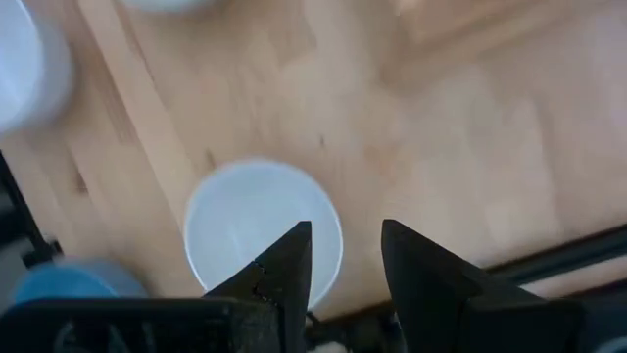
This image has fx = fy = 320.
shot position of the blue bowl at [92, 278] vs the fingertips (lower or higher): lower
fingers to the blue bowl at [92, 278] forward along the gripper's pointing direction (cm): 18.4
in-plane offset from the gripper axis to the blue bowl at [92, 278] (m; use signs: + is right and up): (-0.253, -0.166)
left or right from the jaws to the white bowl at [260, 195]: left
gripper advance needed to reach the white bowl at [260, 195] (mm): 232
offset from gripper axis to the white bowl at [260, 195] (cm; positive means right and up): (-7.4, -8.8)
